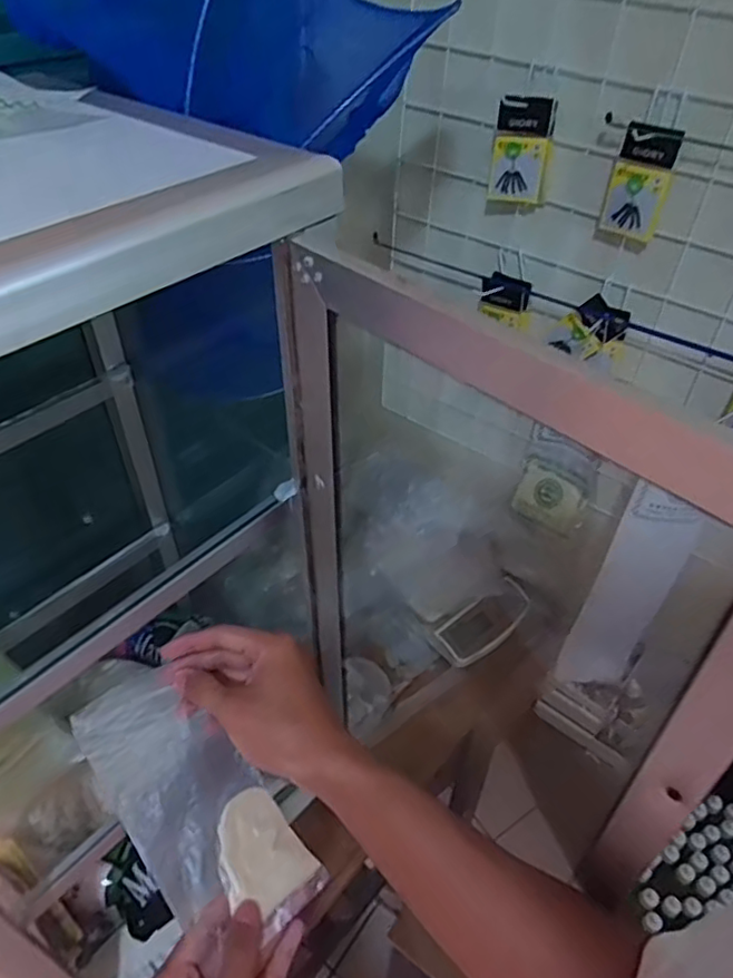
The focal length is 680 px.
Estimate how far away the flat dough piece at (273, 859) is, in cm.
47.5
